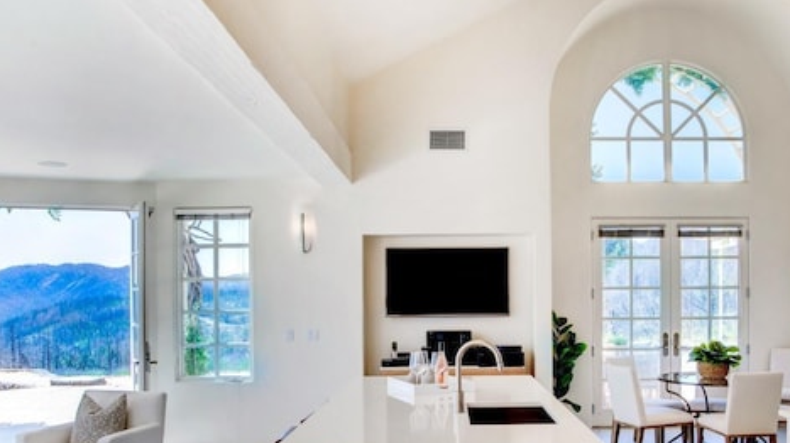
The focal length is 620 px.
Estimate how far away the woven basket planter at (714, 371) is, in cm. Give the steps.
Endpoints: (696, 368), (729, 371)
Real size ≈ 27.2 cm
Size in pixels = √((729 - 696)² + (371 - 368)²) = 33 px
Depth = focal length · real size / size in pixels = 620 · 27.2 / 33 = 511.0 cm
